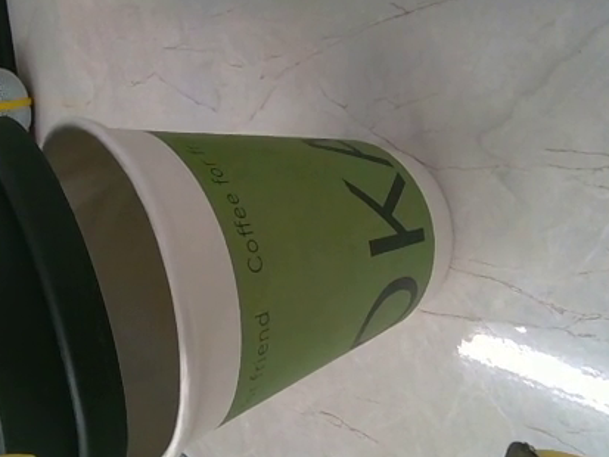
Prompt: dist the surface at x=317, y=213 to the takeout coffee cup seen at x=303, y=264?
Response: 15 mm

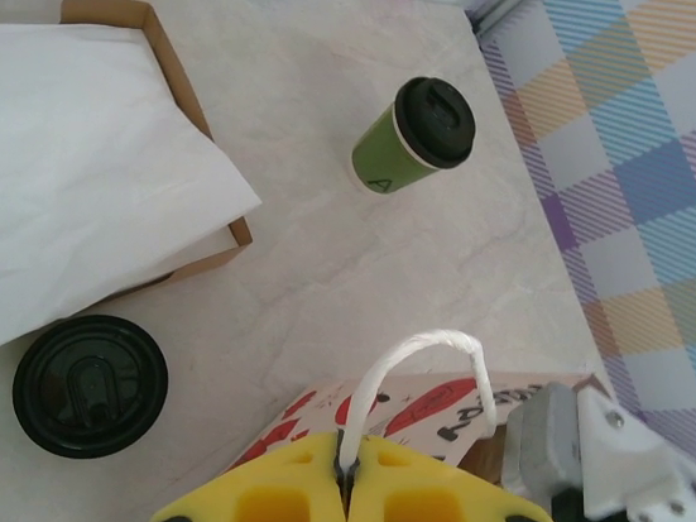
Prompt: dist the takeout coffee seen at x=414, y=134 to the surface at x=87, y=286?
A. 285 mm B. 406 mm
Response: A

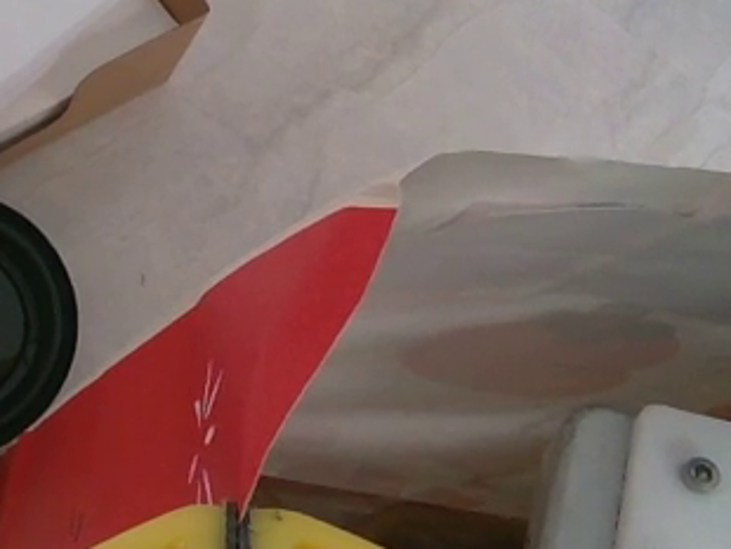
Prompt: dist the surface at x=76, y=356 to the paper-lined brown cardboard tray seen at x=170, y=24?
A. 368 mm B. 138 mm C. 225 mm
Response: B

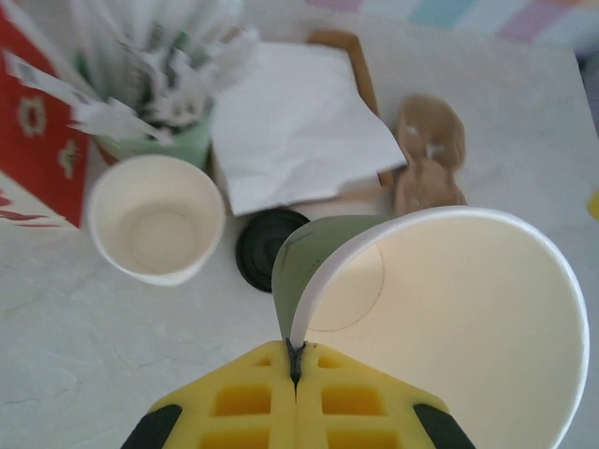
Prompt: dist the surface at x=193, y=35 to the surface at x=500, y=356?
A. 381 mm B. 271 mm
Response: B

